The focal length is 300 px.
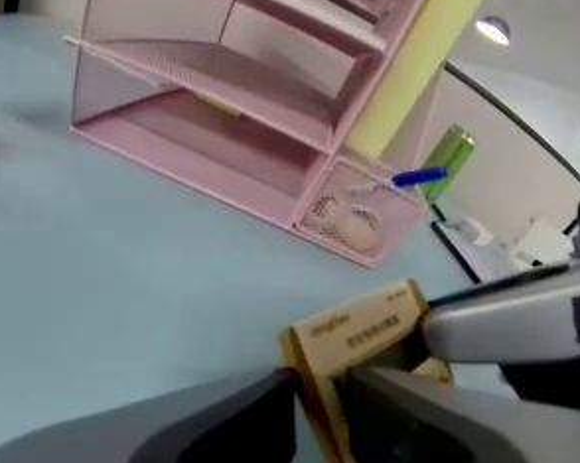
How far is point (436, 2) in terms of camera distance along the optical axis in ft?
0.625

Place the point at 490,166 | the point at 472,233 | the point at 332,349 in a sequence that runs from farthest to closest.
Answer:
1. the point at 490,166
2. the point at 472,233
3. the point at 332,349

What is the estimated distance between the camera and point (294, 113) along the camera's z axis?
25.9 cm

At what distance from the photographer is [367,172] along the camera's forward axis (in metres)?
0.222

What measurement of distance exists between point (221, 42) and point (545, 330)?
22.21 inches

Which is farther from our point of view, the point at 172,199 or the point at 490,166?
the point at 490,166

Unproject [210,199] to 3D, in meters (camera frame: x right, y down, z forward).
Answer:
(-0.069, -0.027, 0.251)

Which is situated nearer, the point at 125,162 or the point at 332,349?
the point at 332,349

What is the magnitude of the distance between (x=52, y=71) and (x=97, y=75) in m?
0.168

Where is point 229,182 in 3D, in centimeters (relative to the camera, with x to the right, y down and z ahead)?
(-5.8, -4.7, 28.0)

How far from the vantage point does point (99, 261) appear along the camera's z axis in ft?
0.528

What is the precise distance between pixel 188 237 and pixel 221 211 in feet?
0.153

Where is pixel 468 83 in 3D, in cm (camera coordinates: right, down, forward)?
(41.8, -35.1, 58.5)

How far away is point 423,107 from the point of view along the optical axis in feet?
0.974

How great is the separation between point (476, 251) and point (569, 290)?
0.393 meters

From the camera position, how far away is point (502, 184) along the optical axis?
0.729 m

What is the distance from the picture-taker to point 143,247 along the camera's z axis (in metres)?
0.183

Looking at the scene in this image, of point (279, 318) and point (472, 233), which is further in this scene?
point (472, 233)

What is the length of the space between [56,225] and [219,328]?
0.123 metres

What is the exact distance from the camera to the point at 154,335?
144 millimetres

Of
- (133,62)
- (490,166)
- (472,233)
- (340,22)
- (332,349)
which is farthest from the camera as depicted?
(490,166)

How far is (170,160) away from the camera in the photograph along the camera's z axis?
10.47 inches

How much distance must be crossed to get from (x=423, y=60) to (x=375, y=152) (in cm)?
9.5
